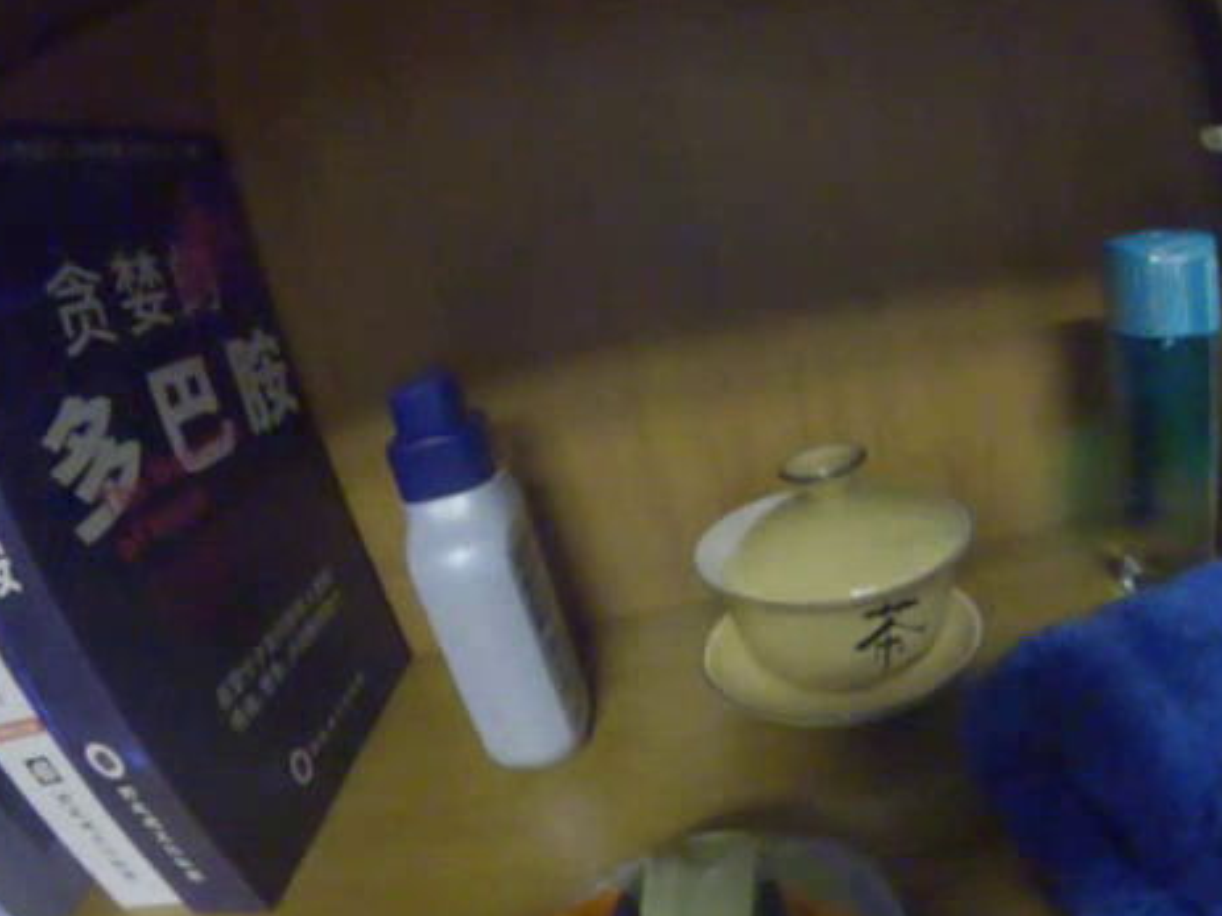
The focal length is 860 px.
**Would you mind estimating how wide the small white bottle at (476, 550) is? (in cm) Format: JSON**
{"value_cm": 3.6}

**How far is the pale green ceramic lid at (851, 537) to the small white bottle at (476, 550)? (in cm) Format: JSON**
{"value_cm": 10.2}

